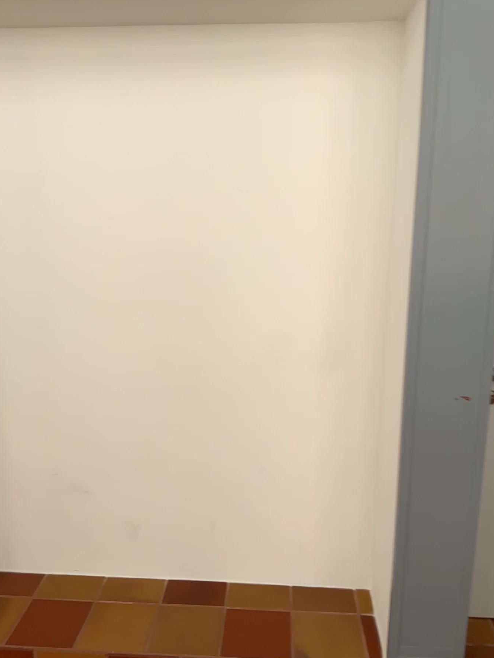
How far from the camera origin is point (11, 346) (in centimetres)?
219

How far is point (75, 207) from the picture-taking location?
6.75 feet

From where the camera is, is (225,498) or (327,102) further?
(225,498)

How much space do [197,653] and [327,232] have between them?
4.90ft

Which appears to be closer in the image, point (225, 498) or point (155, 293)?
point (155, 293)

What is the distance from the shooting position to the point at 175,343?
215 cm

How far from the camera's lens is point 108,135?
200 cm

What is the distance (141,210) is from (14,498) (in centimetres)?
126

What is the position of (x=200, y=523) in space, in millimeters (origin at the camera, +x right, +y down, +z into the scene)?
(-184, 766, 2310)

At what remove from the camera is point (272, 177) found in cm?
201

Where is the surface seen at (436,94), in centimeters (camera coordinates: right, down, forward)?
(50, -62, 155)

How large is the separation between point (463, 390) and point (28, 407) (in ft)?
5.12

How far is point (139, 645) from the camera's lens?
201cm

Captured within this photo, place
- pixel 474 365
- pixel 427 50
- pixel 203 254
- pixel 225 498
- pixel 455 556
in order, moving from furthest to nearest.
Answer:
pixel 225 498
pixel 203 254
pixel 455 556
pixel 474 365
pixel 427 50

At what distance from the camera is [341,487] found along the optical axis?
2246 millimetres

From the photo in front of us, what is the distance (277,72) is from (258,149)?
0.25 m

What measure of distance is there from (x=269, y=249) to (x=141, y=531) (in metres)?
1.22

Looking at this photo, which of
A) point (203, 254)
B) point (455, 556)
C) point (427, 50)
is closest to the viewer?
point (427, 50)

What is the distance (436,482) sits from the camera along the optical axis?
5.89ft

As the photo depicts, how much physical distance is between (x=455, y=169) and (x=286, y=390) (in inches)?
38.4

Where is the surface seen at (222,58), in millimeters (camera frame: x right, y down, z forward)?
(-81, -889, 1924)

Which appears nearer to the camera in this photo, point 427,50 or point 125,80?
point 427,50

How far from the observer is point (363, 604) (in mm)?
2175
